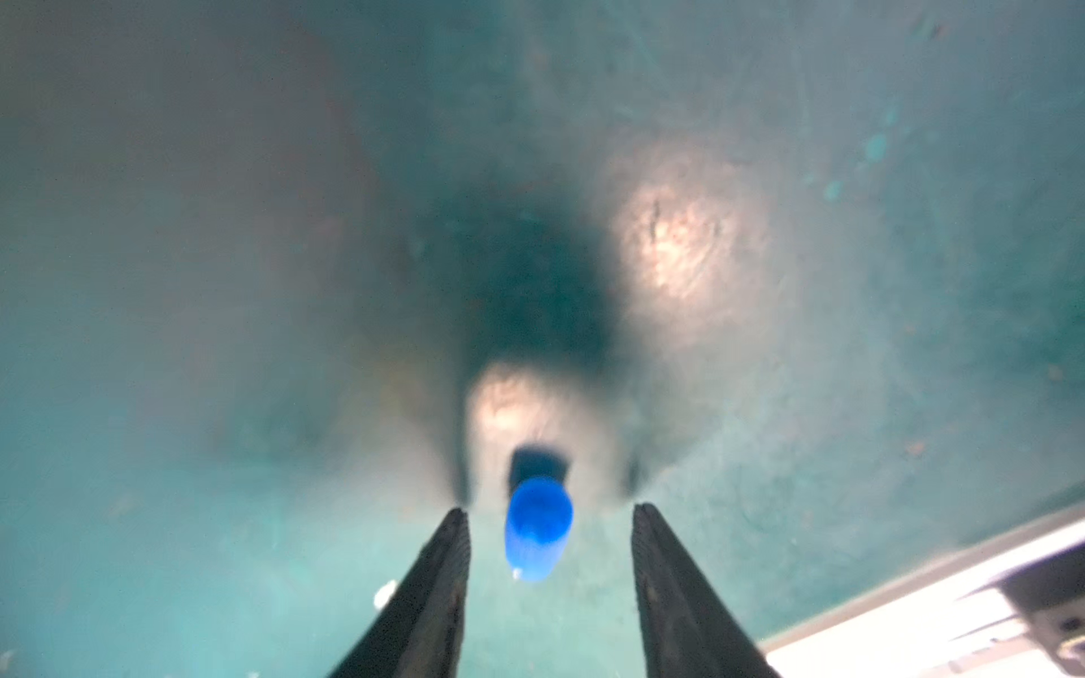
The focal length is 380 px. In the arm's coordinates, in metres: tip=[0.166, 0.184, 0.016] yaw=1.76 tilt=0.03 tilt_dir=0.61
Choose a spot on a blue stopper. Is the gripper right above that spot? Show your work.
Blue stopper: pixel (540, 507)
Where the gripper would land: (545, 533)
Error right in the image ≈ -0.001 m
Error up in the image ≈ 0.008 m
Image right, in the arm's axes = (cos(yaw), sin(yaw)) = (cos(1.76), sin(1.76)) = (-0.188, 0.982)
Image up, in the arm's axes = (-sin(yaw), cos(yaw)) = (-0.982, -0.188)
Move = error right · image right + error up · image up = -0.001 · (-0.188, 0.982) + 0.008 · (-0.982, -0.188) = (-0.008, -0.002) m
Target = tip + move = (0.166, 0.184) + (-0.008, -0.002) = (0.158, 0.182) m
Distance to move = √((-0.008)² + (-0.002)²) = 0.008 m
Lined up (within 0.02 m)? 0.008 < 0.02, so yes
